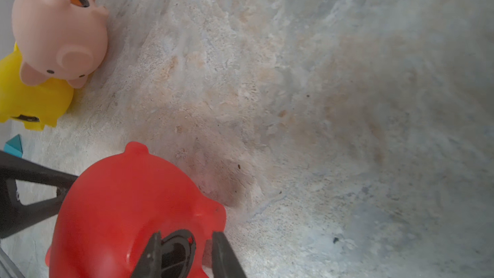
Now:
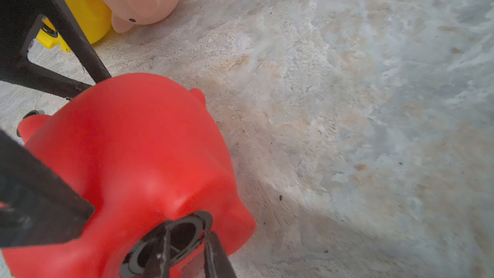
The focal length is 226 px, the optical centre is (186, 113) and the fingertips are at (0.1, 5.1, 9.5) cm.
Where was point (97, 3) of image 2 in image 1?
[50, 81]
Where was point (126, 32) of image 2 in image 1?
[85, 83]
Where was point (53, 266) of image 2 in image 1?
out of view
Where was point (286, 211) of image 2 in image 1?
[246, 175]
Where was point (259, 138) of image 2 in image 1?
[209, 125]
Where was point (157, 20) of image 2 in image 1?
[100, 61]
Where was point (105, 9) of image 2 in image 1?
[58, 81]
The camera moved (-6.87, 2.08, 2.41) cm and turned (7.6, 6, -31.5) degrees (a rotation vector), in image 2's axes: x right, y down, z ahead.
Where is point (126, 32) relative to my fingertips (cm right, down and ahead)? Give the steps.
Match in image 1: (85, 83)
Lens distortion: small
Corrected for the turn = (85, 83) rotated by (-7.6, -6, 31.5) degrees = (83, 55)
Parallax in x = 83 - 126 = -43 px
Pixels from centre = 83 - 186 = -103 px
Depth = (focal length · move right - pixels from centre · move ahead) / parallax = (226 · (-6.87) - (-103) · 2.41) / (-43) = (-1552.62 - (-248.23)) / (-43) = -1304.39 / (-43) = 30.3 cm
Right of the camera ≈ -8.0 cm
Down from the camera ≈ -10.2 cm
Offset = (right, down, depth) - fingertips = (-8.0, -10.2, 30.3) - (0.1, 5.1, 9.5) = (-8.1, -15.3, 20.8) cm
If I closed now, would that point be between the fingertips? no
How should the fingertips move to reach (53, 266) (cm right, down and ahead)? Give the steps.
Match in image 1: out of view, so can't triangulate
Depth by eye ≈ 8.0 cm
Right of the camera ≈ -4.7 cm
Down from the camera ≈ 5.0 cm
Offset = (right, down, depth) - fingertips = (-4.7, 5.0, 8.0) - (0.1, 5.1, 9.5) = (-4.8, -0.1, -1.5) cm
If I closed now, would that point be between the fingertips? maybe
